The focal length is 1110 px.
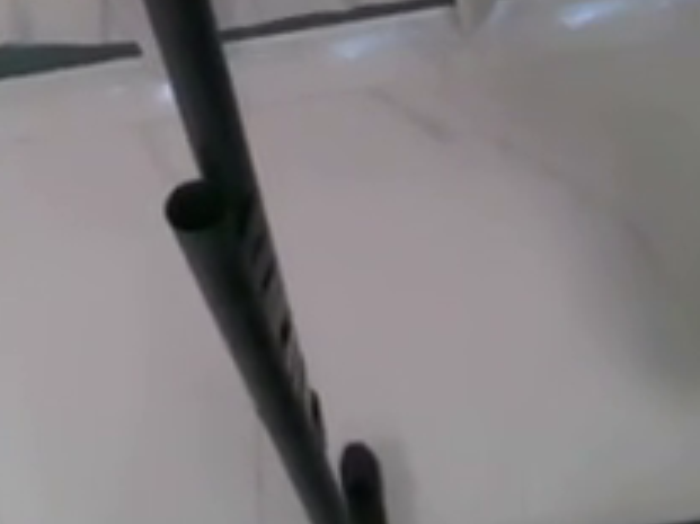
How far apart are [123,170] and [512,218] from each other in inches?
18.89

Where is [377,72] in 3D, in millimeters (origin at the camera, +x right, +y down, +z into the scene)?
(33, -244, 1402)

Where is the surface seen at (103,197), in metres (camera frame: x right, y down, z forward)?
(-0.308, -0.080, 1.342)

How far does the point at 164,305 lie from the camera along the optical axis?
1260 mm

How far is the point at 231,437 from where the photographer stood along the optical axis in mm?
1172

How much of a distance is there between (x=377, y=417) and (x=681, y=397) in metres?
0.304

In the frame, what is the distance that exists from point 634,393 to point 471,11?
0.523 m

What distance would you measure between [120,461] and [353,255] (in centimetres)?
34.8

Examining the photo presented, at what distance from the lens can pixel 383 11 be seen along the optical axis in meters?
1.437

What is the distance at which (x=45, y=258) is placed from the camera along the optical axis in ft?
4.284

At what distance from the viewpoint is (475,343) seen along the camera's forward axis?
120.4 centimetres

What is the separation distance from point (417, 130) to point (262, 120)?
0.193 m

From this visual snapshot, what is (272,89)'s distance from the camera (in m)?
1.403

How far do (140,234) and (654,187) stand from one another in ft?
1.961

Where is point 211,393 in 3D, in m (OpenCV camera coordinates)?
(-0.152, 0.142, 1.199)

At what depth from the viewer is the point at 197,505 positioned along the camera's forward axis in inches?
44.85

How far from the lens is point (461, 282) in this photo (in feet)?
4.081

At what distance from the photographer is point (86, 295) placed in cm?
127.4
